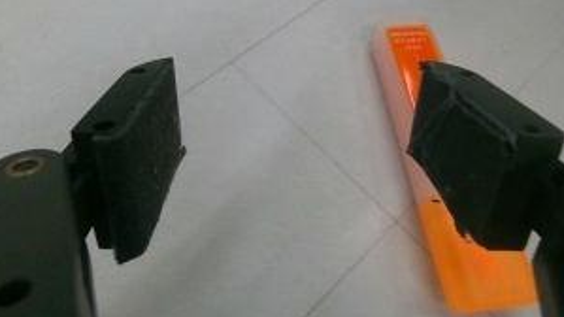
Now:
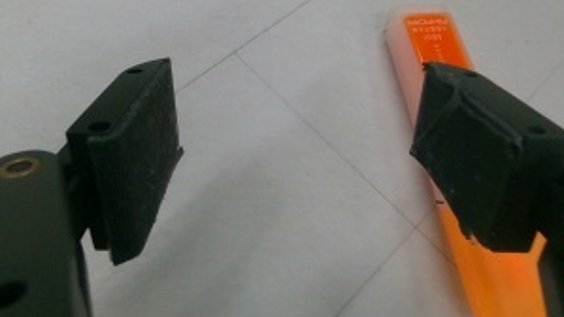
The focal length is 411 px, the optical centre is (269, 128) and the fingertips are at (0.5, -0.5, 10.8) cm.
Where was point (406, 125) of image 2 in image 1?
[389, 128]
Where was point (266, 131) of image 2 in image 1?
[260, 133]
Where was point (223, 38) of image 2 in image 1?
[221, 49]
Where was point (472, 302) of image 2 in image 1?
[445, 288]
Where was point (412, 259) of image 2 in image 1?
[391, 250]
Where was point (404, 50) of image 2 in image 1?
[387, 59]
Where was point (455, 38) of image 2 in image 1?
[434, 49]
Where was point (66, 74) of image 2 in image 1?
[78, 82]
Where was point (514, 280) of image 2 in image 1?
[480, 264]
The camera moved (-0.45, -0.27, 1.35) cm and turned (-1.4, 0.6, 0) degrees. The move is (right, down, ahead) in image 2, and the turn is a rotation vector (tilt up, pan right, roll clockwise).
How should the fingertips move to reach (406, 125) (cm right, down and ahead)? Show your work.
Same point in image 1: (389, 128)
Lens distortion: small
Without the rotation = (389, 128) rotated by (1.4, -0.6, 0) degrees = (384, 118)
Shift in x = 384 − 406 = -22 px
Pixels from centre = 384 − 269 = 115 px
Depth = (focal length × move right − pixels from centre × move ahead) ÷ shift = (411 × (-0.45) − 115 × 1.35) ÷ (-22) = (-184.95 − 155.25) ÷ (-22) = -340.2 ÷ (-22) = 15.5 cm
Right of the camera = (x − centre x) × depth ÷ focal length = (406 − 269) × 15.5 ÷ 411 = 5.2 cm
Down from the camera = (y − centre y) × depth ÷ focal length = (125 − 128) × 15.5 ÷ 411 = -0.1 cm
From the fingertips = (right, down, depth) − fingertips = (5.2, -0.1, 15.5) − (0.5, -0.5, 10.8) = (4.7, 0.4, 4.7) cm
If I closed now, would that point be between the fingertips? no
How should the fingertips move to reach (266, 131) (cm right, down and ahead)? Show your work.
Same point in image 1: (260, 133)
Lens distortion: small, but the shift is too small to rely on once the turn is undone
Depth by eye ≈ 14.8 cm
Right of the camera = (x − centre x) × depth ÷ focal length = (266 − 269) × 14.8 ÷ 411 = -0.1 cm
Down from the camera = (y − centre y) × depth ÷ focal length = (131 − 128) × 14.8 ÷ 411 = 0.1 cm
From the fingertips = (right, down, depth) − fingertips = (-0.1, 0.1, 14.8) − (0.5, -0.5, 10.8) = (-0.6, 0.6, 4.0) cm
If I closed now, would that point be between the fingertips? no
